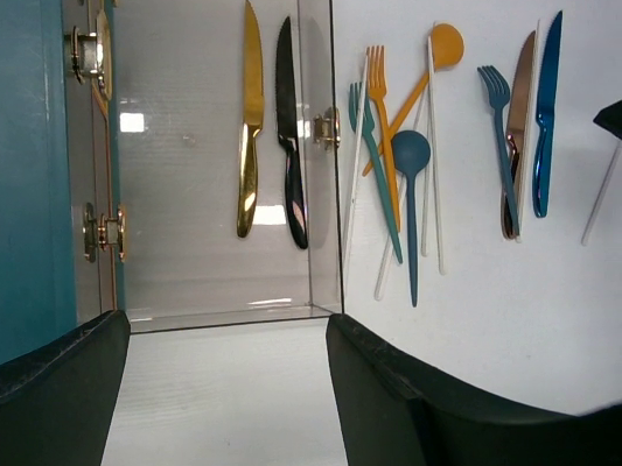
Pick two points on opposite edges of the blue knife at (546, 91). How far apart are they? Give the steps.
Physical span ≈ 20.0 cm
Opposite edges: (537, 216), (552, 24)
Apparent span = √((552 - 537)² + (216 - 24)²) = 193 px
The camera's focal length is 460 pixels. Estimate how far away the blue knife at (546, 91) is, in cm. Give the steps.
Distance from the camera = focal length × physical span / apparent span = 460 × 20.0 / 193 = 47.7 cm
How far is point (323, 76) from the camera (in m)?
0.434
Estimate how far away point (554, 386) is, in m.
0.496
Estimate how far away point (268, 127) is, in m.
0.428
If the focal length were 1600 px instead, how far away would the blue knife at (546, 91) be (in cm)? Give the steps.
Distance from the camera = focal length × physical span / apparent span = 1600 × 20.0 / 193 = 165.8 cm
